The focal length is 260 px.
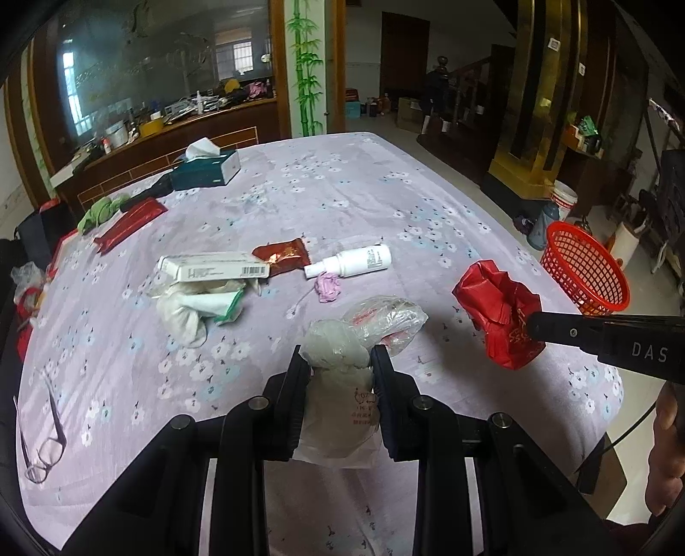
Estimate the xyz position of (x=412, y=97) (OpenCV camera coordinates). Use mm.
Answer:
(1100, -2897, 3216)

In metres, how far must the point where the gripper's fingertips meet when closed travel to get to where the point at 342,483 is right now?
0.123

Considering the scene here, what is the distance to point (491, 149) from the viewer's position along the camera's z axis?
2.097m

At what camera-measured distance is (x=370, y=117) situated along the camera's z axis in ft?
12.217

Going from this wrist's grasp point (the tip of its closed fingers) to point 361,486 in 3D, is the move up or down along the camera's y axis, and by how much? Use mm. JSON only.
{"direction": "down", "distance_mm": 121}

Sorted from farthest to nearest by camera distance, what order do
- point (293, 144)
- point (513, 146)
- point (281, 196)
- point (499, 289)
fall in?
point (513, 146), point (293, 144), point (281, 196), point (499, 289)

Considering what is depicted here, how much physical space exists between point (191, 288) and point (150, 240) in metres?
0.260

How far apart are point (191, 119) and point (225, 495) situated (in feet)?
3.821

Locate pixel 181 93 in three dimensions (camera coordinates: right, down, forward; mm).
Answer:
(-2174, -2598, 2365)

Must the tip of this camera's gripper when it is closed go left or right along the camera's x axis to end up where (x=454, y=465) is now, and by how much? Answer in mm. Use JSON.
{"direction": "right", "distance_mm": 29}

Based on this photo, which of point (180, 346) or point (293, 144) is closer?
point (180, 346)

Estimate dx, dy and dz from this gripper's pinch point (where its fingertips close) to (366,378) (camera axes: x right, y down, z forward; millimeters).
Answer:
(11, 3, -29)

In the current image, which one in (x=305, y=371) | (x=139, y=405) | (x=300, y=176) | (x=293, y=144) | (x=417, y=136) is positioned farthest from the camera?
(x=417, y=136)

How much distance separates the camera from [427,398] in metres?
0.079

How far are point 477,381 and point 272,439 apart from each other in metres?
0.215

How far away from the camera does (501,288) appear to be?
0.519ft

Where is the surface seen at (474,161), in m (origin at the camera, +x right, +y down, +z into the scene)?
(1.337, -1.238, 2.191)

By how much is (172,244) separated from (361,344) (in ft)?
1.256

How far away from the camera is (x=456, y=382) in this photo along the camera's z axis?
0.708 ft

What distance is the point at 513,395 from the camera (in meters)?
0.198

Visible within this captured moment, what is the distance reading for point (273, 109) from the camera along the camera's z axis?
0.902 metres

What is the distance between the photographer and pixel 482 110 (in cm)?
239.8

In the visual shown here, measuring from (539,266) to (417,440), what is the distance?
0.375 metres

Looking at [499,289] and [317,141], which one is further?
[317,141]

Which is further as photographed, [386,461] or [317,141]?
[317,141]

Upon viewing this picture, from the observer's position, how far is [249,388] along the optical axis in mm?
217

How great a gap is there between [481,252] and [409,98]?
3.699 m
